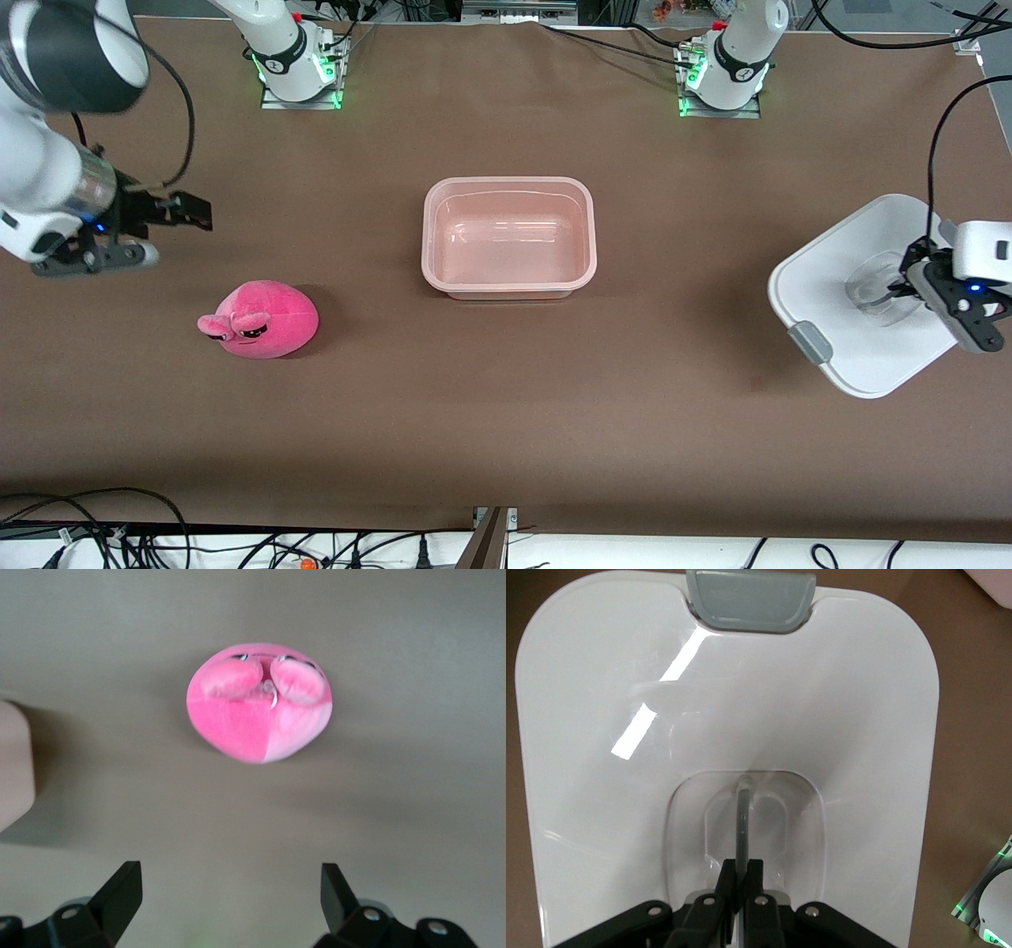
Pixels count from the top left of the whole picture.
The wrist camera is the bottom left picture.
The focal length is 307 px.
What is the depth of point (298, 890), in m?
0.566
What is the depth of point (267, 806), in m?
0.517
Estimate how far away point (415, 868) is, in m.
0.549
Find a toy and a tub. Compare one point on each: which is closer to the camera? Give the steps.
Toy: pixel (260, 715), depth ~ 32.4 cm
Tub: pixel (11, 767), depth ~ 42.6 cm
Comparison: 32.4 < 42.6
Closer to the camera: toy
